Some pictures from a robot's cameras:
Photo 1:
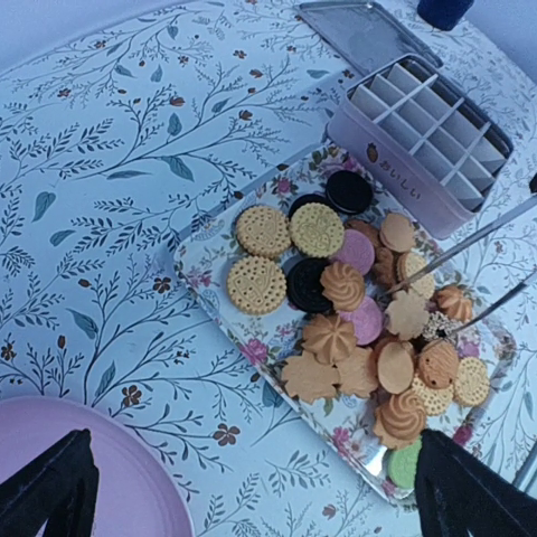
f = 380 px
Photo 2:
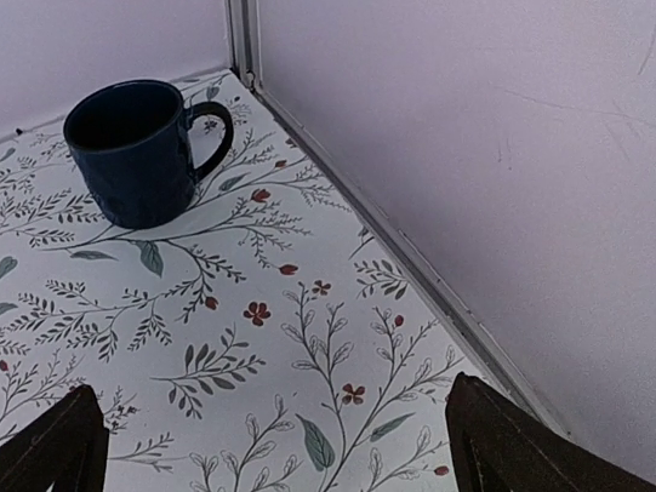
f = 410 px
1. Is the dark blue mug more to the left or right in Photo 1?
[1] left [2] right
2
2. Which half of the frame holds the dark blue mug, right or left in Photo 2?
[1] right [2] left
2
